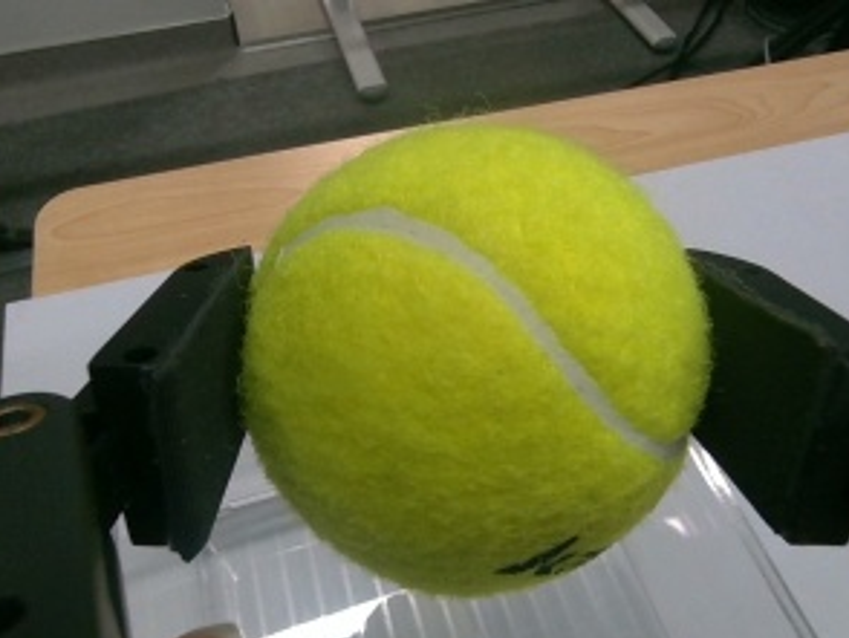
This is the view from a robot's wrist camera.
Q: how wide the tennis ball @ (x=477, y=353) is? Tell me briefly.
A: Measured across, the tennis ball @ (x=477, y=353) comes to 7 centimeters.
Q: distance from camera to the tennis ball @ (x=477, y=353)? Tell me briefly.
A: The tennis ball @ (x=477, y=353) is at a depth of 8 centimeters.
